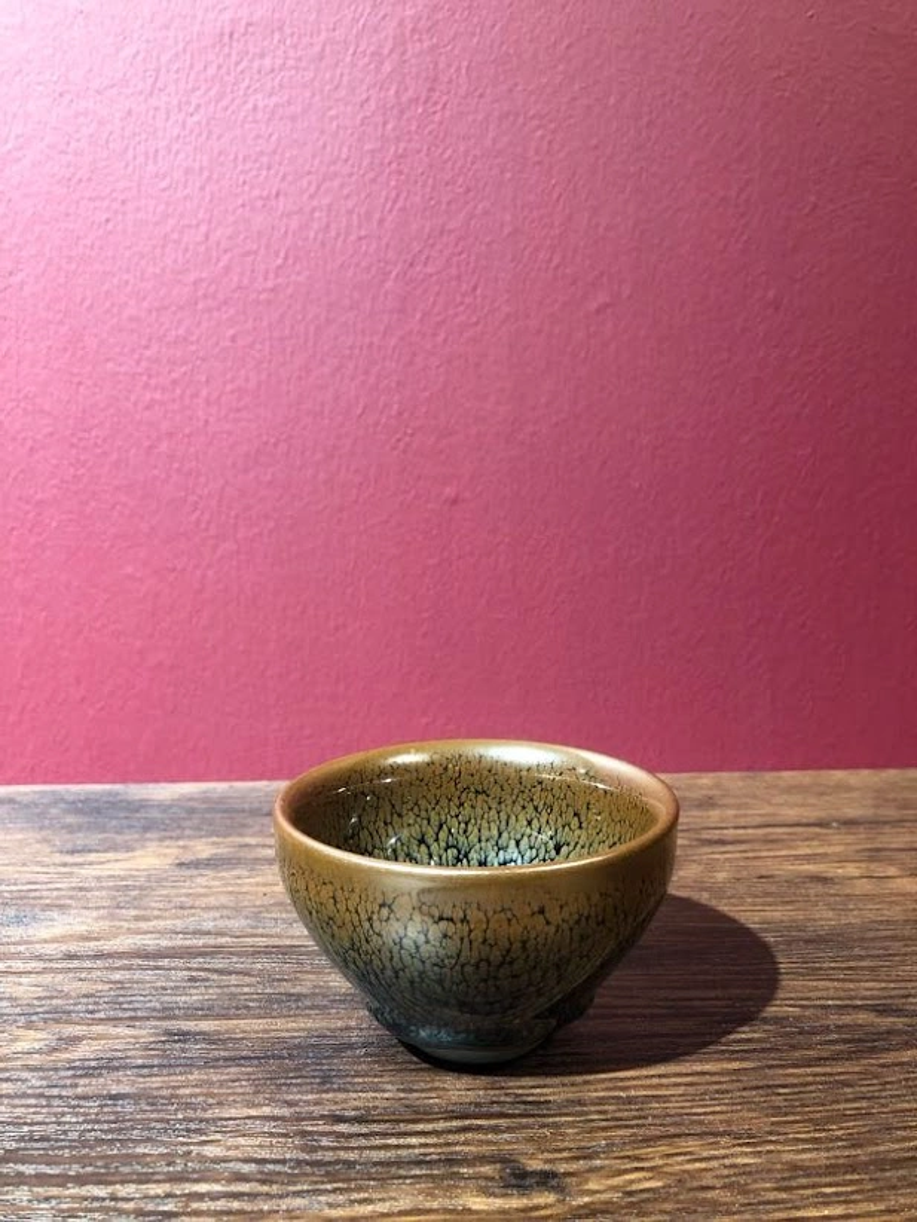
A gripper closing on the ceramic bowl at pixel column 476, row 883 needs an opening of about 8.4cm.
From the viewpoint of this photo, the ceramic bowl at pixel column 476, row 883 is 35.7cm away.
